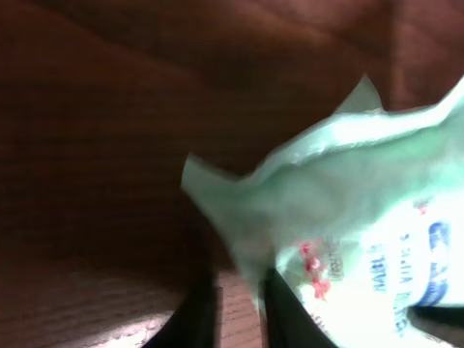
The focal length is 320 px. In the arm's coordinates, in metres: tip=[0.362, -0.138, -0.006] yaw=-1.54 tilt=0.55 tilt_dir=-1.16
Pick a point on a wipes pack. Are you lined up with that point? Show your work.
Wipes pack: pixel (382, 209)
Spot straight below the gripper: (225, 276)
Offset right in the picture ~ 0.046 m
Offset up in the picture ~ 0.022 m
Picture right, in the arm's axes = (cos(yaw), sin(yaw)) = (cos(-1.54), sin(-1.54)) = (0.031, -1.000)
Picture up, in the arm's axes = (-sin(yaw), cos(yaw)) = (1.000, 0.031)
Move = offset right * picture right + offset up * picture up = 0.046 * (0.031, -1.000) + 0.022 * (1.000, 0.031) = (0.023, -0.045) m
New position = tip + move = (0.362, -0.138) + (0.023, -0.045) = (0.385, -0.183) m
Distance to move = sqrt(0.023**2 + (-0.045)**2) = 0.051 m
Lined up (within 0.02 m)? 0.051 >= 0.02, so no
